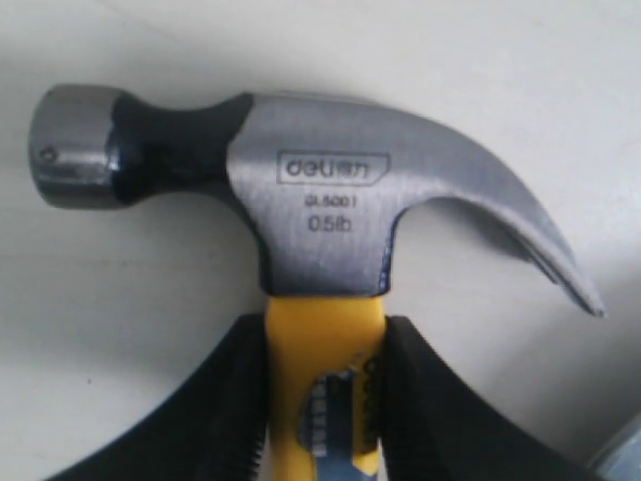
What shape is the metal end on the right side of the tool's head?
A curved, tapering claw
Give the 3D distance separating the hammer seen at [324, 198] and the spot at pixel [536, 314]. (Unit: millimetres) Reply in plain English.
Roughly 68 millimeters in a straight line.
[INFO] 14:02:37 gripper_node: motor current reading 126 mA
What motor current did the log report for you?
126 mA
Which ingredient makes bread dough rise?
Yeast
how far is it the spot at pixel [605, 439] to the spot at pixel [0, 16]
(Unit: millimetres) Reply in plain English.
Roughly 171 millimeters.
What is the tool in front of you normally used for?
It is used for driving in nails and pulling them out.
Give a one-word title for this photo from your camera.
Hammer
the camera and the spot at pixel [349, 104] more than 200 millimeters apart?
no
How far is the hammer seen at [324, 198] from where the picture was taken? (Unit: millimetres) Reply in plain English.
About 94 millimeters from the camera.
